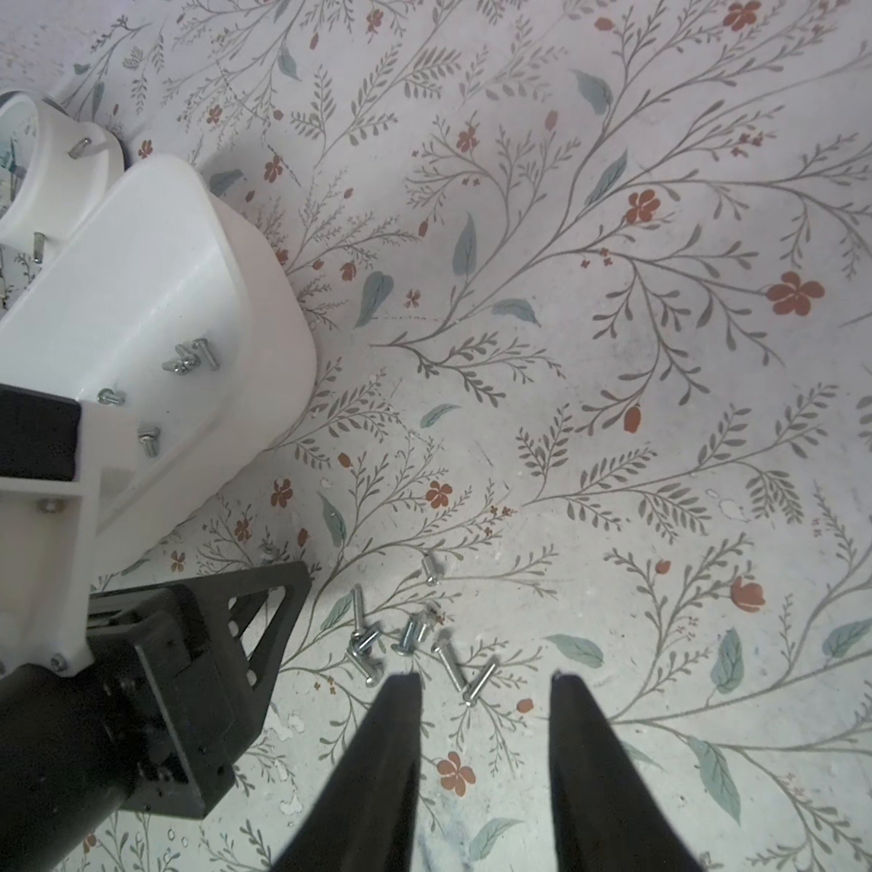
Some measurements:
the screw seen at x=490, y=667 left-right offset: Right by 0.3 cm
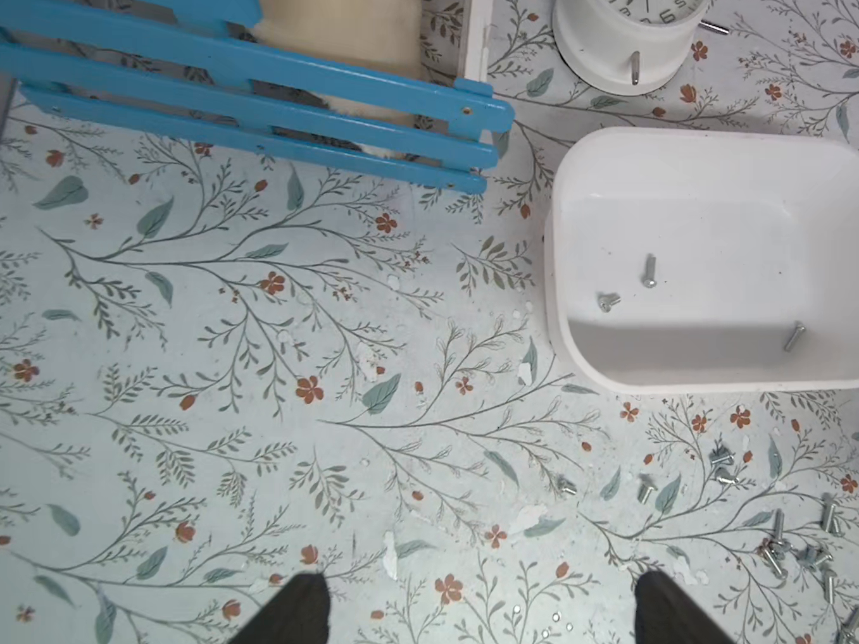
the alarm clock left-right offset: Right by 9.4 cm
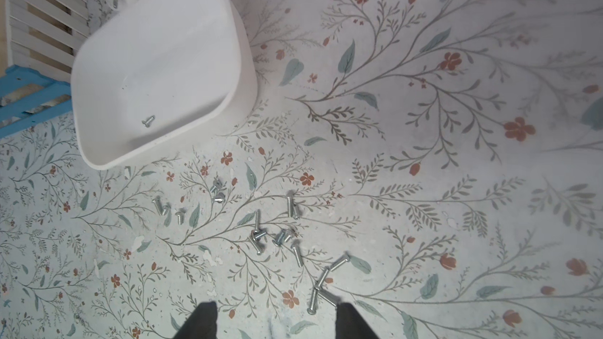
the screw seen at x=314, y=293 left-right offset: Right by 4.0 cm
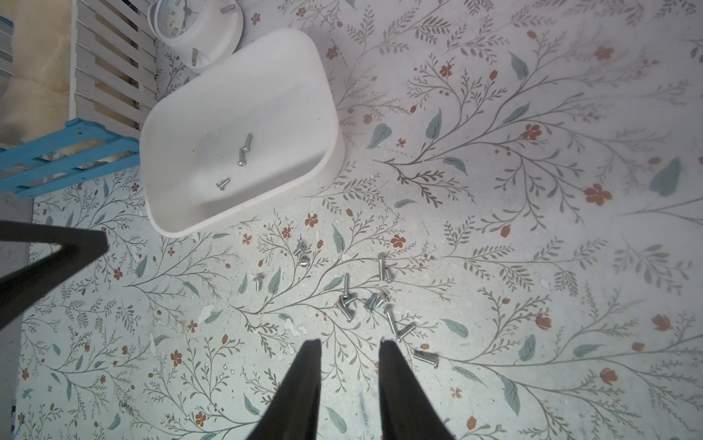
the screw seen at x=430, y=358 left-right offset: Right by 7.9 cm
